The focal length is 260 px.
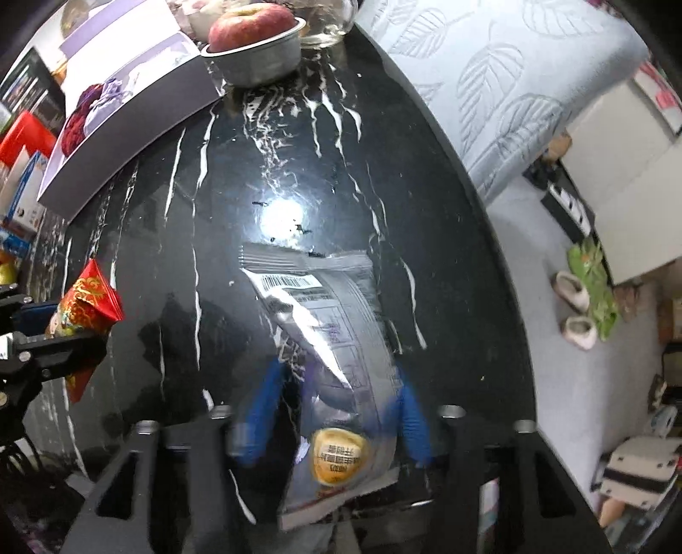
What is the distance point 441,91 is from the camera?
252mm

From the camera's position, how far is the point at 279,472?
11.6 centimetres

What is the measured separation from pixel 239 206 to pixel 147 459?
0.147m

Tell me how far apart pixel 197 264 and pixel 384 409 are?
13.3cm

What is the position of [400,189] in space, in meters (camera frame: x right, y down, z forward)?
(0.040, -0.063, 0.151)

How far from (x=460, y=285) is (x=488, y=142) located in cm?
21.7

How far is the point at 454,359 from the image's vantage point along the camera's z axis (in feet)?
0.415

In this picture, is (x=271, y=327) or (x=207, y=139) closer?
(x=271, y=327)

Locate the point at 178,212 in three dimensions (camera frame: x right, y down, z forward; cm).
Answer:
(-11.2, -5.6, 15.7)

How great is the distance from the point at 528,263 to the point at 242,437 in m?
1.173

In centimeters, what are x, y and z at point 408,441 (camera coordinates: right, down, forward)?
(2.4, 5.0, 7.5)

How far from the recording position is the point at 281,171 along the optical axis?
159 millimetres

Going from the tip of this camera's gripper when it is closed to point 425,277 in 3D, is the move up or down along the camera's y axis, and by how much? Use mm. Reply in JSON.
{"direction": "up", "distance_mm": 44}

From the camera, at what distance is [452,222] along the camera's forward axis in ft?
0.475

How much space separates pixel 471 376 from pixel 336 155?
0.524ft

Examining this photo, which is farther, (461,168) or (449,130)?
(449,130)

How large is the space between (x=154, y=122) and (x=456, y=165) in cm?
26.7

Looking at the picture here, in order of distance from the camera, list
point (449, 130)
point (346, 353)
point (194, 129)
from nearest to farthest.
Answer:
point (346, 353), point (194, 129), point (449, 130)

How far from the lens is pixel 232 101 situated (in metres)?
0.185

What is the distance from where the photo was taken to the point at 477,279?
0.446 feet

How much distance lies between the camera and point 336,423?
0.273 feet

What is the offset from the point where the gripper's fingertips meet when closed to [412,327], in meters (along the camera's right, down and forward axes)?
(0.039, -0.018, 0.002)

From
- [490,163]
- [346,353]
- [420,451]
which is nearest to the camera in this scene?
[420,451]

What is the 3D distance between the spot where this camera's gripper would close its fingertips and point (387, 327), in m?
0.031

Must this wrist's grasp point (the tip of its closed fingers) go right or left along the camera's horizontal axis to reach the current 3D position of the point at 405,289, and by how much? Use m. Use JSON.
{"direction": "right", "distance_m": 0.036}

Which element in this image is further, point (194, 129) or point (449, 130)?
point (449, 130)

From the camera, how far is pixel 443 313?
133 mm
